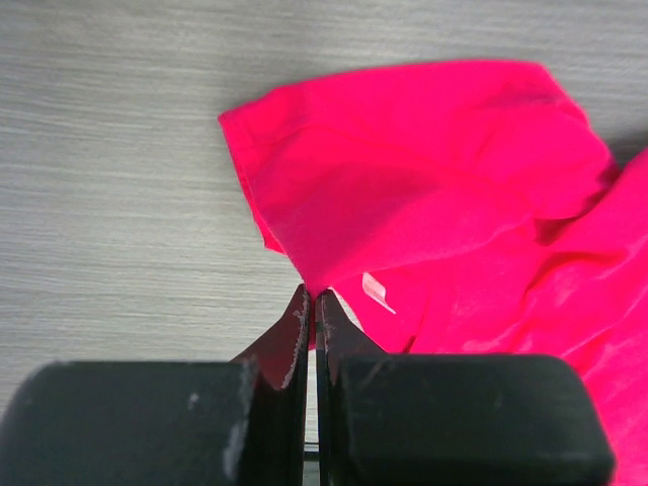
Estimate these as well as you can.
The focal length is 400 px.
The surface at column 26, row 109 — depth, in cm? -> roughly 28.1 centimetres
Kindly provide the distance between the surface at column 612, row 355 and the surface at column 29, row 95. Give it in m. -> roughly 0.493 metres
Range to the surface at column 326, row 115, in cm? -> roughly 27.7 centimetres
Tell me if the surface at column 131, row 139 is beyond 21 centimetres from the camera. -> yes
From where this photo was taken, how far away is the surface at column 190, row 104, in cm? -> roughly 28.3 centimetres
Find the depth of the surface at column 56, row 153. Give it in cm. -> roughly 28.9 centimetres
